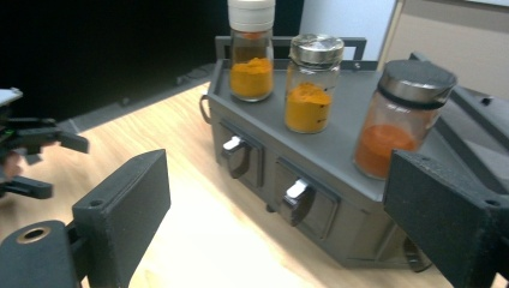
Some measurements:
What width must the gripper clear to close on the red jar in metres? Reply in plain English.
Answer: roughly 0.054 m
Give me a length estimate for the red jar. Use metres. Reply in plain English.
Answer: About 0.118 m.
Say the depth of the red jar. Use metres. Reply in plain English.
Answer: 0.224 m.
